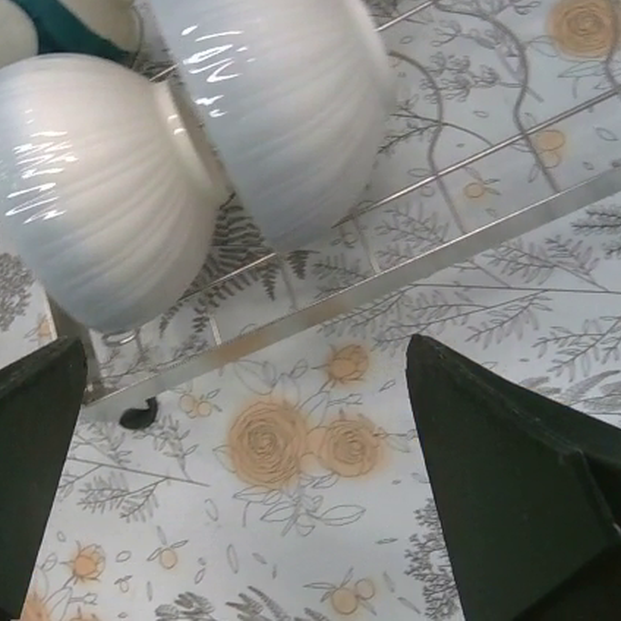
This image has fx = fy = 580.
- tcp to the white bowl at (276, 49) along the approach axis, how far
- 3.3 inches
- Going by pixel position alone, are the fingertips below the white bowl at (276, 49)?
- yes
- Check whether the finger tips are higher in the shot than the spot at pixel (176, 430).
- yes
